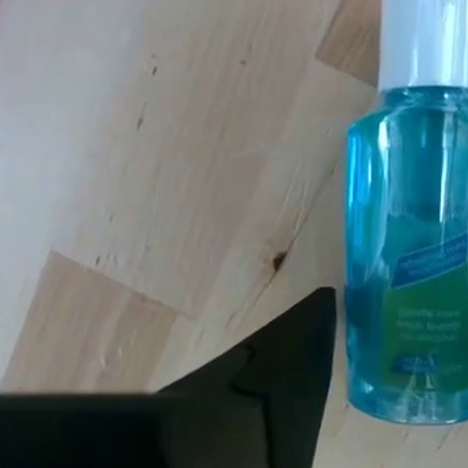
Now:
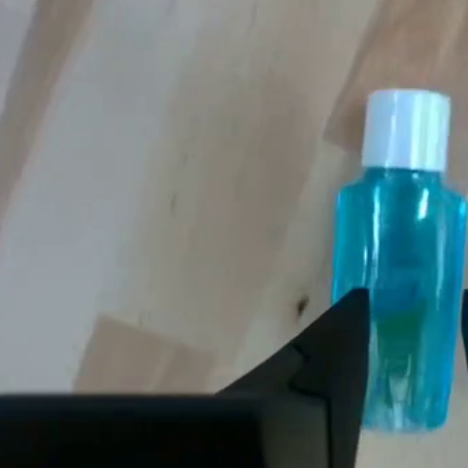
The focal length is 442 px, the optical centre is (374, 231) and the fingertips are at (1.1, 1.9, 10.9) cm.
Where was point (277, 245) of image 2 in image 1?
[251, 188]
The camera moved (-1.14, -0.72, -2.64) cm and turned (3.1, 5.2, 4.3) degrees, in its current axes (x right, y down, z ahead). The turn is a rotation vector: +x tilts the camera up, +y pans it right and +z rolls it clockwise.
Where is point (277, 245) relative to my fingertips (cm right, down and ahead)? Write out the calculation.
Same point in image 1: (251, 188)
Lens distortion: small
Corrected for the turn = (251, 188) rotated by (-3.1, -5.2, -4.3) degrees = (205, 222)
Shift in x = 205 - 277 = -72 px
Pixels from centre = 205 - 374 = -169 px
Depth = (focal length × move right - pixels from centre × move ahead) / shift = (442 × (-1.14) - (-169) × (-2.64)) / (-72) = (-503.88 - 446.16) / (-72) = -950.04 / (-72) = 13.2 cm
Right of the camera = (x - centre x) × depth / focal length = (277 - 374) × 13.2 / 442 = -2.9 cm
Down from the camera = (y - centre y) × depth / focal length = (245 - 231) × 13.2 / 442 = 0.4 cm
Offset = (right, down, depth) - fingertips = (-2.9, 0.4, 13.2) - (1.1, 1.9, 10.9) = (-4.0, -1.5, 2.3) cm
Between the fingers? no
